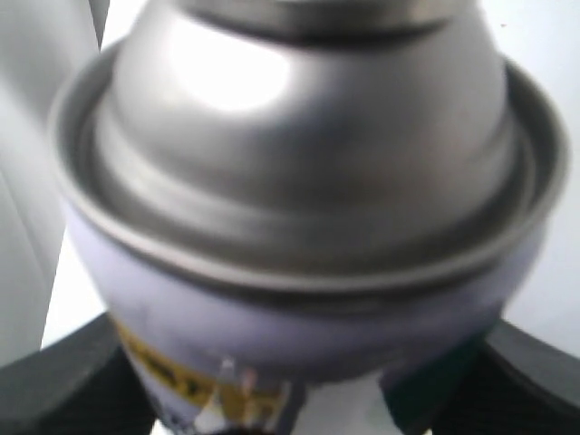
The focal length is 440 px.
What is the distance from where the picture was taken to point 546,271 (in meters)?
0.166

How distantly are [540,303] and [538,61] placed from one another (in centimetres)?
8.9

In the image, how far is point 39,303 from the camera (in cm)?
80.4

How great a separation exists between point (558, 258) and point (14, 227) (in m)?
0.759

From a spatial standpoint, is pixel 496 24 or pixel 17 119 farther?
pixel 17 119

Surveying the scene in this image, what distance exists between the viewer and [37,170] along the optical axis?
684mm

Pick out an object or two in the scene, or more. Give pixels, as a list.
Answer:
- silver domed shoulder (299, 153)

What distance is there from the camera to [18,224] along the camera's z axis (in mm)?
709

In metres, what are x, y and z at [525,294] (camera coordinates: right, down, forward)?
(0.091, 0.037, 0.172)

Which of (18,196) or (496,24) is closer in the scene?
(496,24)

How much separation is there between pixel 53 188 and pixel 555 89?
721 mm

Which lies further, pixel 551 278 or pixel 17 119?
pixel 17 119

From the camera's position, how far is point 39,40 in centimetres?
60.3

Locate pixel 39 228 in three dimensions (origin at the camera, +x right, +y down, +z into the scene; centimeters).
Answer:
(-40.5, 5.1, 73.3)

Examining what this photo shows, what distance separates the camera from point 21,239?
0.723 m

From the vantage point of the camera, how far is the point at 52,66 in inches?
24.72

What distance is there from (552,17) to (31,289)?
2.795 feet

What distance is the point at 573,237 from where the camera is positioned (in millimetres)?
159
